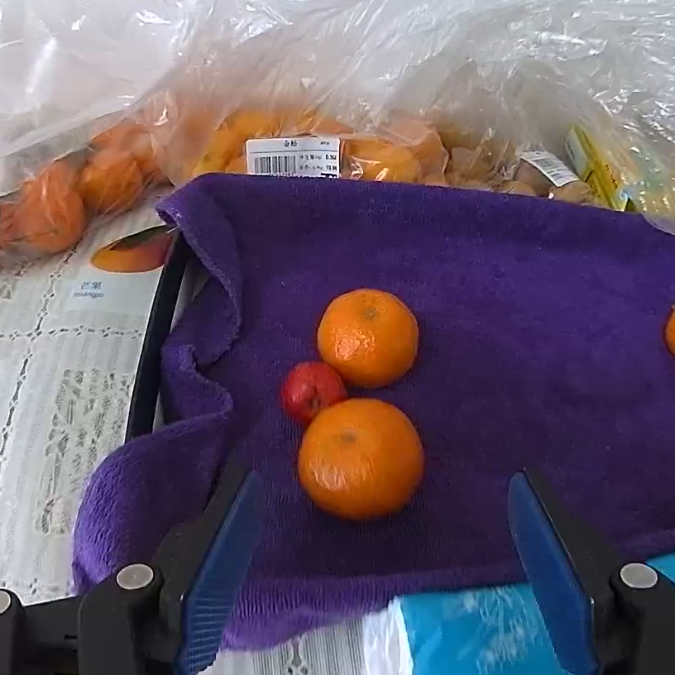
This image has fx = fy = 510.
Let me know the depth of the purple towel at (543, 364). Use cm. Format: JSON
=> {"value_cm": 24.1}
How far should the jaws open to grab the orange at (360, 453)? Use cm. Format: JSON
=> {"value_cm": 4.2}
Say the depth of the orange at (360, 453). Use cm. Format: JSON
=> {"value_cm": 16.3}
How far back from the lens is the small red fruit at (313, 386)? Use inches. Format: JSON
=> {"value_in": 7.3}
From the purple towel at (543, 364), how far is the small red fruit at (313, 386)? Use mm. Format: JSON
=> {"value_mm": 117}
